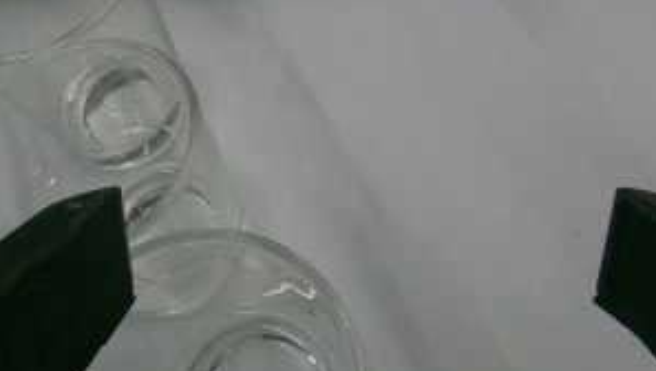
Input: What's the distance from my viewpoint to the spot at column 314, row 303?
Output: 19.0 centimetres.
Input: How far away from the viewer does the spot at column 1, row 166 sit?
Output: 22.5 centimetres.
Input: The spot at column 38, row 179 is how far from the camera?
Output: 22.1 centimetres.
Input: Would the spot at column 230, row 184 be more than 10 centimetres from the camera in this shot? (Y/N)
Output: Y.
